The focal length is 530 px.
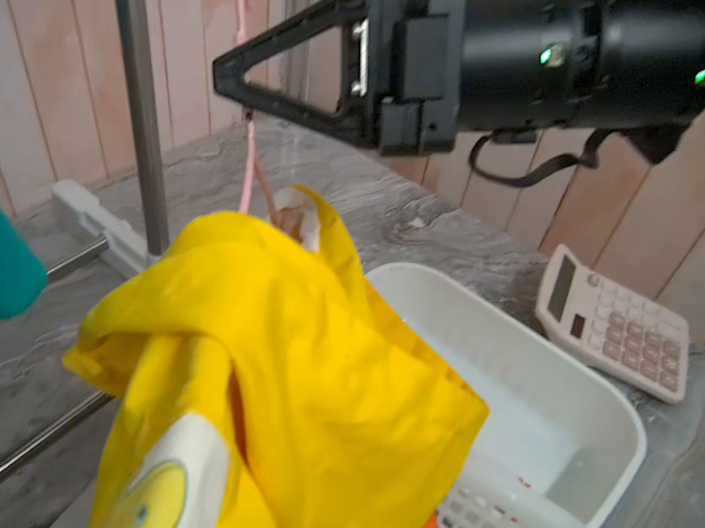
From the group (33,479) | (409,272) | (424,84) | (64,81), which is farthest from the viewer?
(64,81)

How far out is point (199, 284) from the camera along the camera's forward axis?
0.175 meters

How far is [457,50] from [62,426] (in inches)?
15.55

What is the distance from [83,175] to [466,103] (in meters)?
0.585

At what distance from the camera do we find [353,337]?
0.217 m

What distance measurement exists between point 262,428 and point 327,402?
3.3cm

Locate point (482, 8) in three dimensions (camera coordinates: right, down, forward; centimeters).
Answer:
(4.7, -9.2, 22.3)

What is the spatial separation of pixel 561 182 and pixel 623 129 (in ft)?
1.556

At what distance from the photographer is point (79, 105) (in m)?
0.615

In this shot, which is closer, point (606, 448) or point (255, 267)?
point (255, 267)

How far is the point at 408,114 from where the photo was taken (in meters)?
0.214

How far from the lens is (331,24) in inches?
8.91

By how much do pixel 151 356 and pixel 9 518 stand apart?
299mm

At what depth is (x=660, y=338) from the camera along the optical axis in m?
0.584

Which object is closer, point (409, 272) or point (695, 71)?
point (695, 71)

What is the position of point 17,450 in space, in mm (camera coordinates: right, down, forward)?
(-249, 131, 356)

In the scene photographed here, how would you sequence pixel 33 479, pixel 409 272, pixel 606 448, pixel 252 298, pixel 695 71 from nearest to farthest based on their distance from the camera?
1. pixel 252 298
2. pixel 695 71
3. pixel 33 479
4. pixel 606 448
5. pixel 409 272

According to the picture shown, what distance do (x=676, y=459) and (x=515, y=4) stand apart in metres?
0.428

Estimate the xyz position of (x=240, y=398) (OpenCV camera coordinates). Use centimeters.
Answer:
(-3.9, 4.3, 17.6)

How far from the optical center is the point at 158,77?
2.265ft

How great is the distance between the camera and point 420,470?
241 mm

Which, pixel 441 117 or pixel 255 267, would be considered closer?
pixel 255 267

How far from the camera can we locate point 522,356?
1.666ft
